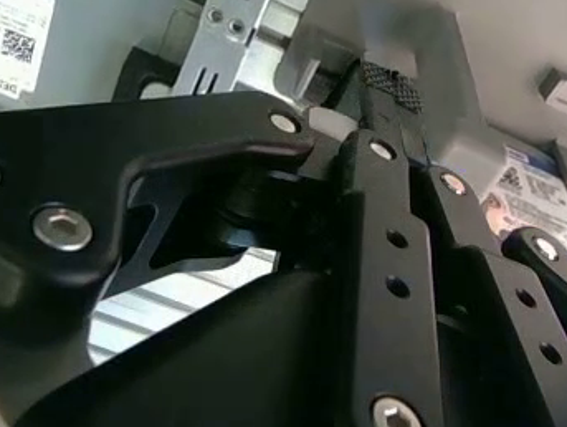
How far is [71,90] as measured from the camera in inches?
8.89

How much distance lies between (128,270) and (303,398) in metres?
0.035

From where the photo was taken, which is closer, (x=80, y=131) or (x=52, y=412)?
(x=52, y=412)

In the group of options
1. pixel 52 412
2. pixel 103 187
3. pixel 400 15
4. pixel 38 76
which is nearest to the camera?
pixel 52 412

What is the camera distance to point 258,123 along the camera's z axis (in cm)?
11.3

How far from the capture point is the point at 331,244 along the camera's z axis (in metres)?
0.105

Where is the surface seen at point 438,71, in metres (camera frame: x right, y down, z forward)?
(0.073, -0.066, 0.299)

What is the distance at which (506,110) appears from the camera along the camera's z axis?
1.236ft

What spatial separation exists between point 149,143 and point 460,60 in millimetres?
235

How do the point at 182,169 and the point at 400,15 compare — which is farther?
the point at 400,15

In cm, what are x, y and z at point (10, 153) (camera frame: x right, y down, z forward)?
(-3.4, -0.8, 8.3)

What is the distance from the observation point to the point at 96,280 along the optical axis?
0.245 feet

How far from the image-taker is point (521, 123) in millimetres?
381

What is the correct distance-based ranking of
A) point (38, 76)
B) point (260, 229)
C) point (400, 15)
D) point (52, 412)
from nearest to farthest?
point (52, 412) → point (260, 229) → point (38, 76) → point (400, 15)

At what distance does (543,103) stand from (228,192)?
314mm

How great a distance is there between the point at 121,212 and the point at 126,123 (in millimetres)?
19

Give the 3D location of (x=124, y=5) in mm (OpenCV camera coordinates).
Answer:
(-50, -65, 204)

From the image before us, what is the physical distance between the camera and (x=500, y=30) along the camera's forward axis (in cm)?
34.7

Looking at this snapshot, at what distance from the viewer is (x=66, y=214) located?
0.079 metres

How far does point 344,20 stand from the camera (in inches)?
13.99

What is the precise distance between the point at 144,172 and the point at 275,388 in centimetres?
3.5

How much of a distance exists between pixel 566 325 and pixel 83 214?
0.261 feet

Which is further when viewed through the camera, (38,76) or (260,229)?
(38,76)
